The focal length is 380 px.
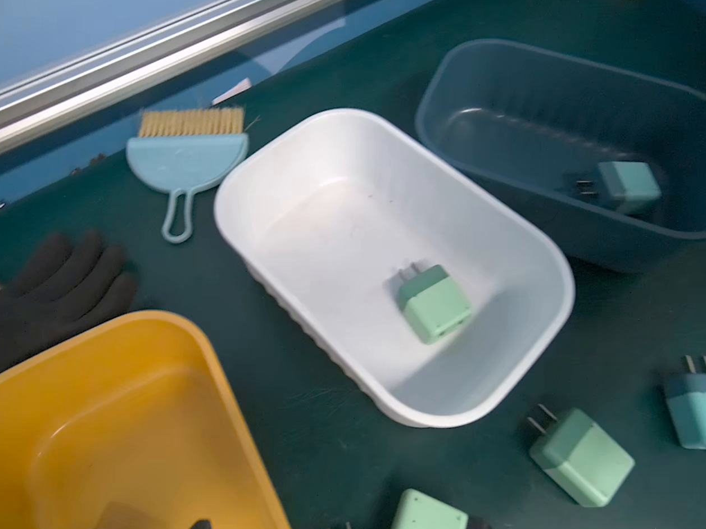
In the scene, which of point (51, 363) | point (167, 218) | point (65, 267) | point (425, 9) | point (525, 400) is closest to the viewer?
point (51, 363)

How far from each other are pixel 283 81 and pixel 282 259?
224 millimetres

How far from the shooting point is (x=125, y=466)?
239mm

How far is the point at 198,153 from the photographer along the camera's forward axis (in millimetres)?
378

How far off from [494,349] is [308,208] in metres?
0.192

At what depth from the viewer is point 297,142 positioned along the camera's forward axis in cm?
32.2

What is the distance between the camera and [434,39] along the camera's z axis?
1.571ft

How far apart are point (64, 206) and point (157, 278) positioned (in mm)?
127

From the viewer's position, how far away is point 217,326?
292mm

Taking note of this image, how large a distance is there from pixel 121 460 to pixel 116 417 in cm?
2.9

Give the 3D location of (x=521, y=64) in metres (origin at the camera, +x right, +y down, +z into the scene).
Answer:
(0.156, -0.172, 0.379)

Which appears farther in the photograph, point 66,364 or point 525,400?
point 525,400

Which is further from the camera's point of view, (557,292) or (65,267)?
(65,267)

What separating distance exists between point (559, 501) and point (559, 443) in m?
0.039

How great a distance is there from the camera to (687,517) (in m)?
0.238

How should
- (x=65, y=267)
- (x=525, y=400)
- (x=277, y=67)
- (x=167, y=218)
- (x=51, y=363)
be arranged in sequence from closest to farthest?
(x=51, y=363) < (x=525, y=400) < (x=65, y=267) < (x=167, y=218) < (x=277, y=67)

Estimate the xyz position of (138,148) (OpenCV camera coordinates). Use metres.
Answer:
(-0.213, -0.105, 0.376)

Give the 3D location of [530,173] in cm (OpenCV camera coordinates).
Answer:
(16.7, -7.8, 37.3)

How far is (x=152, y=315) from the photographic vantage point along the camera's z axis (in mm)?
234

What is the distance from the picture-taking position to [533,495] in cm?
24.1

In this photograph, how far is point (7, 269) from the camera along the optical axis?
0.316 metres

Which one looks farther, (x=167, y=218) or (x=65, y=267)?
(x=167, y=218)

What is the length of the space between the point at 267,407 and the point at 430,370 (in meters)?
0.122
